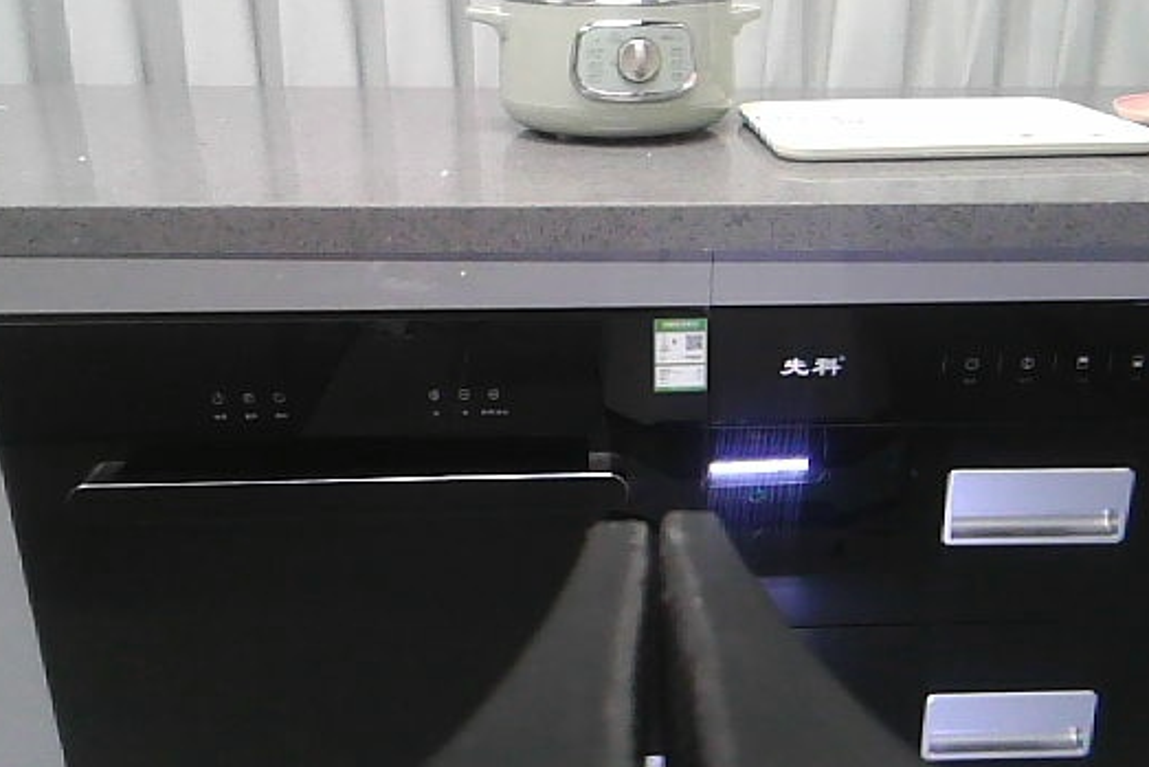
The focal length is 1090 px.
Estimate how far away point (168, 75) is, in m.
1.449
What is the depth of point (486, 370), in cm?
90.1
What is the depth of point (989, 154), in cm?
101.7
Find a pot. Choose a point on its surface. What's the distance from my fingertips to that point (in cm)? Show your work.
Where the fingertips would meet: pixel (651, 589), depth ≈ 12.0 cm
Pot: pixel (596, 60), depth ≈ 101.4 cm
Forward = object depth − fingertip depth = 101.4 − 12.0 = 89.4 cm
Right of the fingertips ≈ -4.9 cm
Down from the fingertips ≈ -27.0 cm
Total distance = √(forward² + right² + down²) = √(89.4² + (-4.9)² + (-27.0)²) = 93.5 cm
